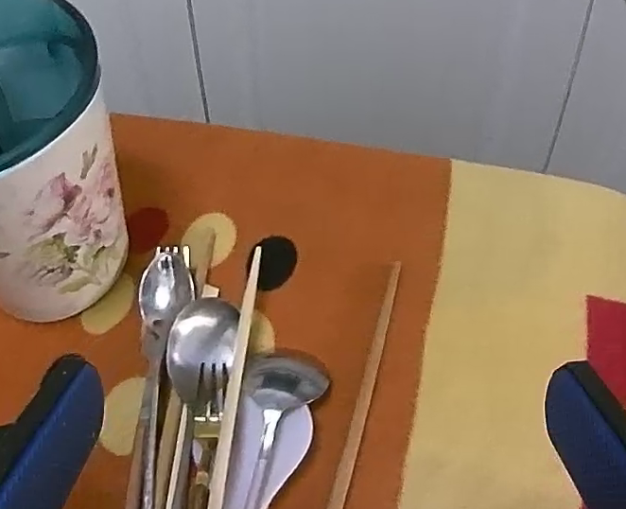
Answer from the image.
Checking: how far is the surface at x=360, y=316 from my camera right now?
Approximately 29.4 centimetres

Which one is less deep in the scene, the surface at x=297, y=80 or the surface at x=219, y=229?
The surface at x=219, y=229

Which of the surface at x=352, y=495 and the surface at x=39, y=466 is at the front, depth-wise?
The surface at x=39, y=466

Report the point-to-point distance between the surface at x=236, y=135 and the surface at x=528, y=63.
Approximately 36.2 centimetres

